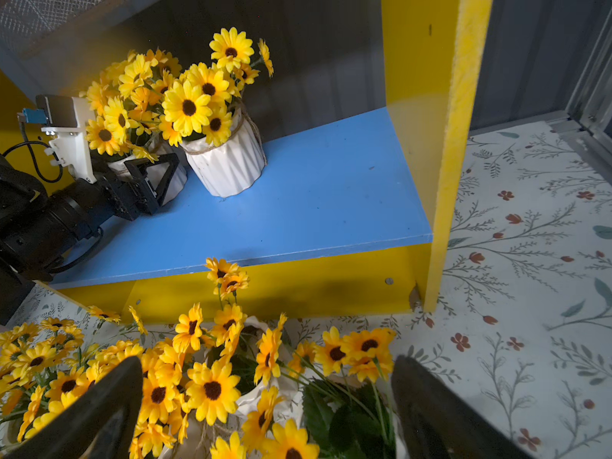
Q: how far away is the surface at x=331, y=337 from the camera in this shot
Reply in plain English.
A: In this image, the depth of the surface at x=331, y=337 is roughly 0.217 meters.
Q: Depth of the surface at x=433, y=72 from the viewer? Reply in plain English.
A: The depth of the surface at x=433, y=72 is 0.150 meters.
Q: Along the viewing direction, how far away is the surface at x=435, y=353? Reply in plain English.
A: From the lens, the surface at x=435, y=353 is about 0.305 meters away.
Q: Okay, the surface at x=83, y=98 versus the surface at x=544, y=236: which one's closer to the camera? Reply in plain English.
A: Comparing how far the surface at x=83, y=98 and the surface at x=544, y=236 are from the camera, the nearer is the surface at x=83, y=98.
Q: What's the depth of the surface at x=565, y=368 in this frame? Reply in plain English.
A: In camera coordinates, the surface at x=565, y=368 has a depth of 0.276 meters.
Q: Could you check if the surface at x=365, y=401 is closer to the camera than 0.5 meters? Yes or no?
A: Yes
